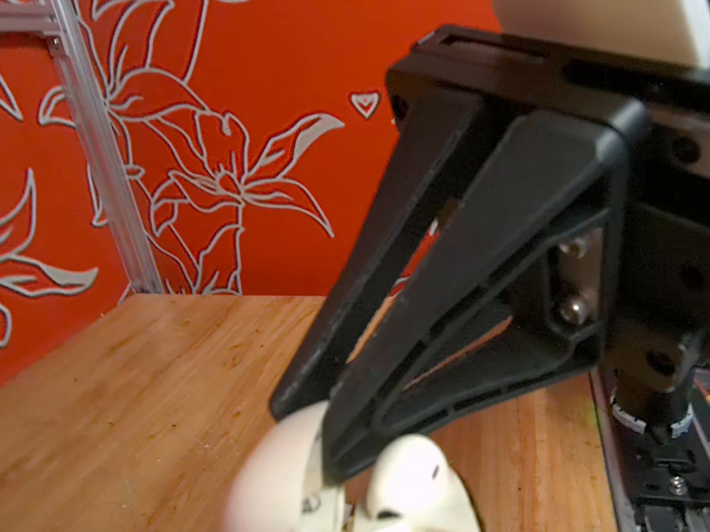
**Question:** Tell me the distance from the camera to the point at [610, 331].
**Answer:** Looks like 11.7 cm.

**Question:** Tell me the distance from the camera to the point at [69, 322].
**Answer:** Looks like 80.9 cm.

**Question:** Tell me the distance from the camera to the point at [444, 248].
**Answer:** Looks like 9.4 cm.

